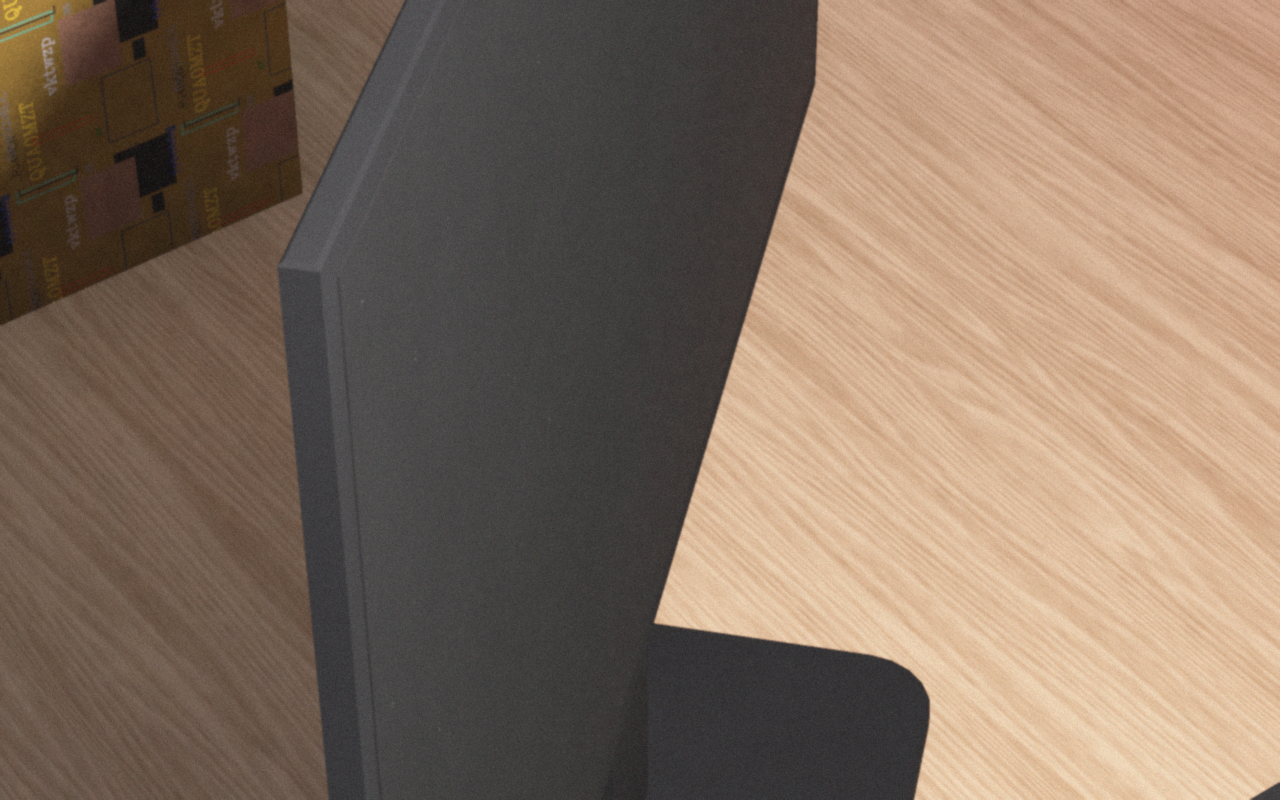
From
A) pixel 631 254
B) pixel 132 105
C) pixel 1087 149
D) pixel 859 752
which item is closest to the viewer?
pixel 631 254

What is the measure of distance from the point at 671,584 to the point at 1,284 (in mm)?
314

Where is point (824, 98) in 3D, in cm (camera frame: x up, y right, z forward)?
(13.5, 8.2, 147.7)

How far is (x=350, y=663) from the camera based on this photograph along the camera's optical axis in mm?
658

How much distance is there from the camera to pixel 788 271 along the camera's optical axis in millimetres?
1382

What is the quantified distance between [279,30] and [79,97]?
9.4cm

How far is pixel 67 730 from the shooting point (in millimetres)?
1182

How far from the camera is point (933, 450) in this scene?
1.295 m

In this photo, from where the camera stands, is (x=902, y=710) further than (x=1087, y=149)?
No

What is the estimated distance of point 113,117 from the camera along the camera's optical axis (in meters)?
1.335

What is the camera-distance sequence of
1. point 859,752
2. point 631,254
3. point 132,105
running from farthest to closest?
1. point 132,105
2. point 859,752
3. point 631,254

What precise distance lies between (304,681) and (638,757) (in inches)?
5.90

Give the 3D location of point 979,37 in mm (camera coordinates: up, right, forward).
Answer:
(166, 156, 1513)

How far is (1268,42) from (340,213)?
3.197ft

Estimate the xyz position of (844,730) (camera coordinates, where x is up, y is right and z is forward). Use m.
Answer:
(-0.117, 0.072, 1.167)

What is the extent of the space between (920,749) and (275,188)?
41.6cm

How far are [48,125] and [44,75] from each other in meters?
0.024

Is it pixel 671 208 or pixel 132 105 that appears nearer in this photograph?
pixel 671 208

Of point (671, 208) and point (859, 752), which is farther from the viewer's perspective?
point (859, 752)

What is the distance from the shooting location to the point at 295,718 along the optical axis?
3.892 feet

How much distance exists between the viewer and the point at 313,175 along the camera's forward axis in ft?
4.707

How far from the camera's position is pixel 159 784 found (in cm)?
116.2

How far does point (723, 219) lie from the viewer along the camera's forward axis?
1.074 metres
